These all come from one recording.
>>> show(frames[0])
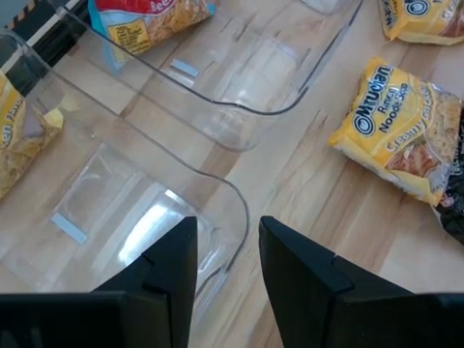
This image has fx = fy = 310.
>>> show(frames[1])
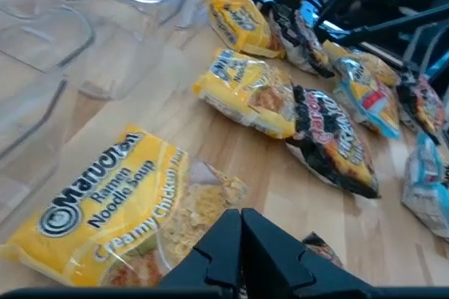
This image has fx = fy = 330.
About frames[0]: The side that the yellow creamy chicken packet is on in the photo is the right.
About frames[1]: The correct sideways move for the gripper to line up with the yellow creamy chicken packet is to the left.
